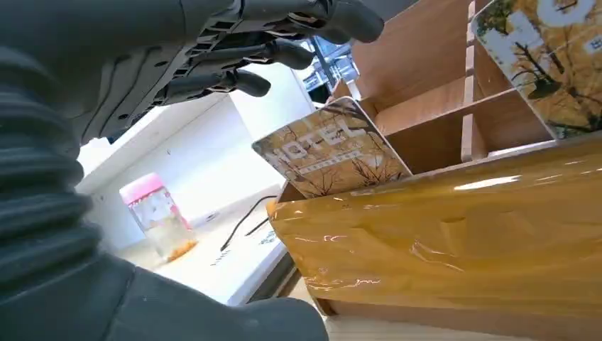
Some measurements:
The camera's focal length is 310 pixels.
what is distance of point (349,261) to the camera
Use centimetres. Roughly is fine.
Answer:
13 cm.
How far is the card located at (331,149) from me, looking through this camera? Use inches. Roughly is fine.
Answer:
4 in.
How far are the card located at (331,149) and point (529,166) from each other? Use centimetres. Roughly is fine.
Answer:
6 cm.
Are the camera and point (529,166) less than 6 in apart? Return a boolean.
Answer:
True
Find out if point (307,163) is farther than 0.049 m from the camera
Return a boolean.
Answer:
True
